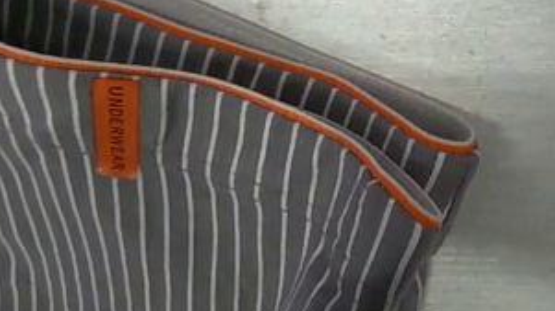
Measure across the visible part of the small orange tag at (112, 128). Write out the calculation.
Real span: about 1.1 cm
Endpoints: (93, 128), (139, 128)
Span in pixels = 139 - 93 = 46 px
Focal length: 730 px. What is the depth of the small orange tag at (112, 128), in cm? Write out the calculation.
Depth = focal length * real span / span in pixels = 730 * 1.1 / 46 = 17.5 cm
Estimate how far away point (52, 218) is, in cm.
19.5
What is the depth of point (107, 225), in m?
0.192
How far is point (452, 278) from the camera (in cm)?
18.2
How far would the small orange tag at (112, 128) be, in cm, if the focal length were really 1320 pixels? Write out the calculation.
Depth = focal length * real span / span in pixels = 1320 * 1.1 / 46 = 31.6 cm
